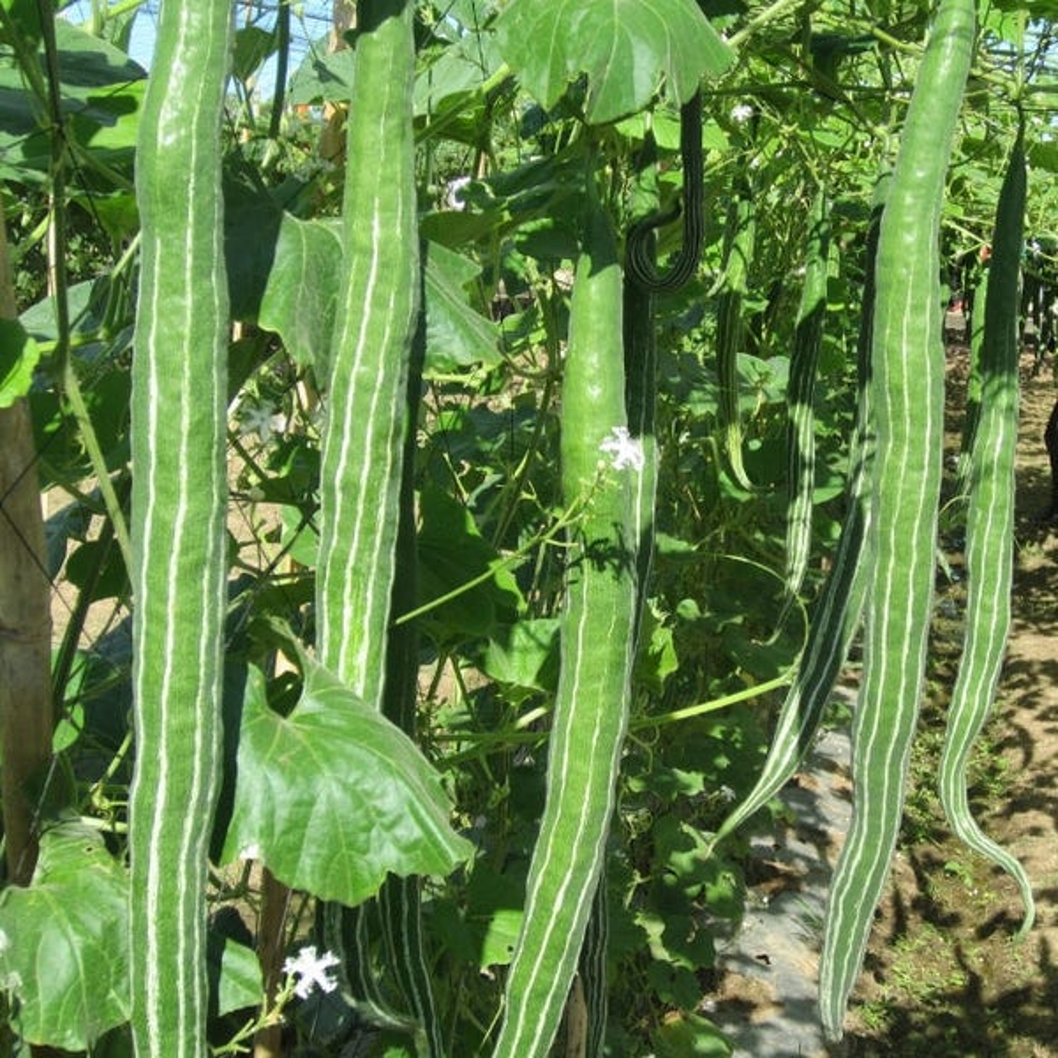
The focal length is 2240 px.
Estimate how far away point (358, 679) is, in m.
1.712
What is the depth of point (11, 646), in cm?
178.9
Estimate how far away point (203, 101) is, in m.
1.526
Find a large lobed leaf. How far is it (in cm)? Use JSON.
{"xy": [335, 796], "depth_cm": 167.0}
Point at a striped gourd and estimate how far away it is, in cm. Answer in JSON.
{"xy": [988, 522], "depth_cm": 218.0}
